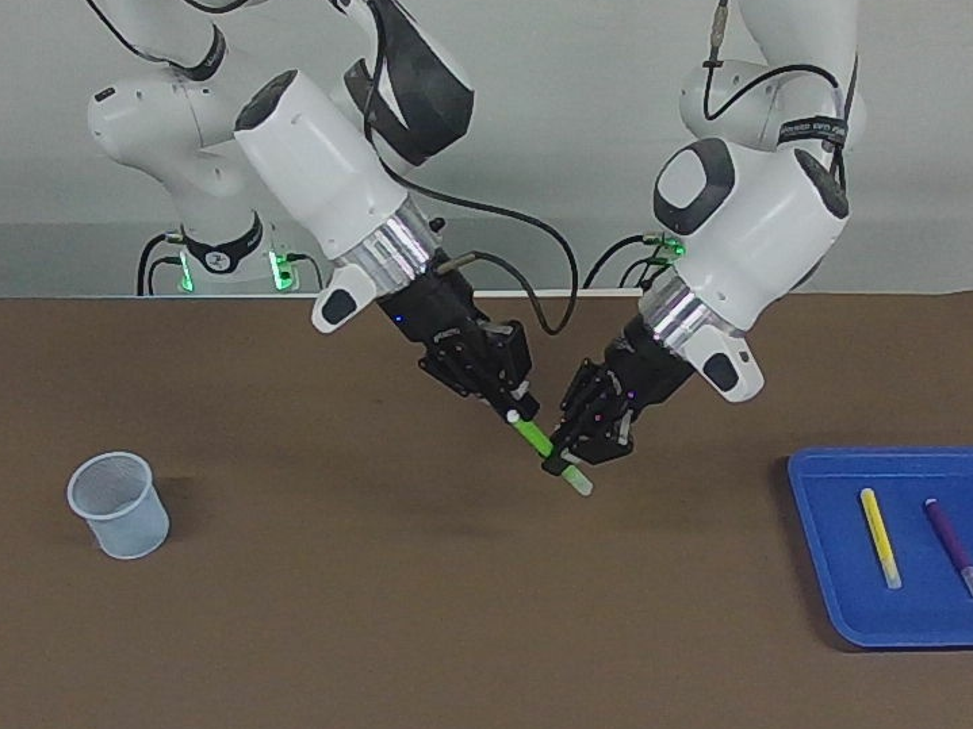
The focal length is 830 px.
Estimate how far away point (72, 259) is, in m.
1.948
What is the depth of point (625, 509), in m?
1.032
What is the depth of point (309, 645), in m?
0.920
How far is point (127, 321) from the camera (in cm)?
120.2
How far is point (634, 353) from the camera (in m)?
0.728
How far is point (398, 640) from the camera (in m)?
0.925
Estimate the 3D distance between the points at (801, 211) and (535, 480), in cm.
50.0
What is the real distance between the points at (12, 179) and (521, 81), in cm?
109.4
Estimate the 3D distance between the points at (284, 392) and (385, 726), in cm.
48.3
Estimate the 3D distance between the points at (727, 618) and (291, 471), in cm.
55.8
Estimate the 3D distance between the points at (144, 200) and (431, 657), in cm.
138.6
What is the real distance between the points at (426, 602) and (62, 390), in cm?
59.2
